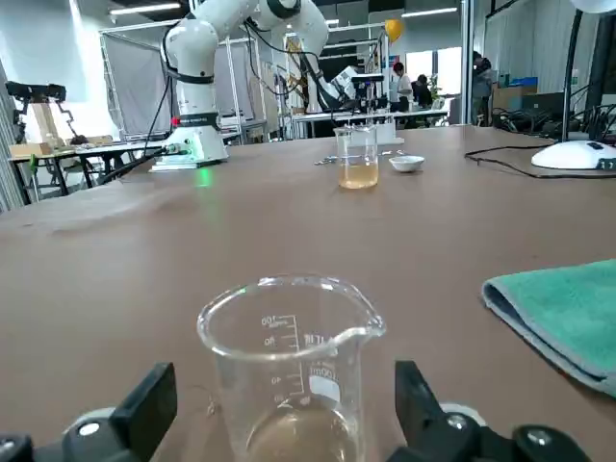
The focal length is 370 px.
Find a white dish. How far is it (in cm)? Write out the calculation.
Location: (402, 163)
Opposite edges: (392, 164), (422, 164)
Size in pixels = 422 − 392 = 30 px
Actual size ≈ 5.6 cm
Distance = focal length × actual size ÷ size in pixels = 370 × 5.6 ÷ 30 = 69.1 cm
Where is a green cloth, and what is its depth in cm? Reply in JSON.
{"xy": [561, 308], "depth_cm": 22.2}
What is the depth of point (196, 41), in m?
0.99
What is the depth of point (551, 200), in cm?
47.6
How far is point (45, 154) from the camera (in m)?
2.83
